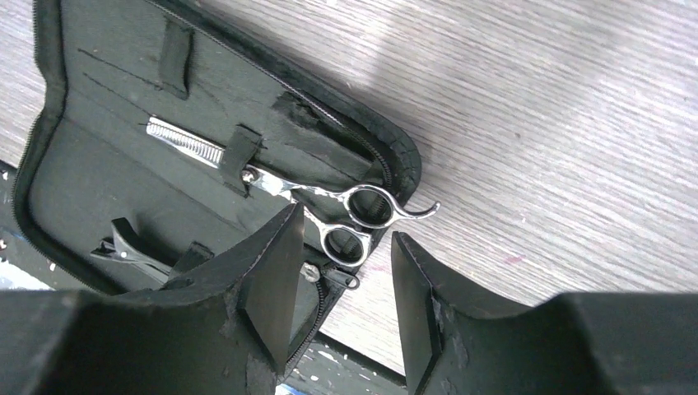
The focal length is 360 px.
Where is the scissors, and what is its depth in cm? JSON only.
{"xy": [199, 148], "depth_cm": 20.1}
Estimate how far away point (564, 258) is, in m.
0.171
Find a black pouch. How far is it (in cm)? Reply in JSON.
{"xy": [141, 59], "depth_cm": 19.2}
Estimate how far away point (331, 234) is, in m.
0.193
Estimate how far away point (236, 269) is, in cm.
9.6
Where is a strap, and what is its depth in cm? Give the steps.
Position in the image: (175, 53)
Edge pixels: (172, 94), (177, 24)
Size in the image = √((177 - 172)² + (94 - 24)²) = 70 px
True size ≈ 3.6 cm
Depth = focal length · true size / size in the image = 360 · 3.6 / 70 = 18.5 cm
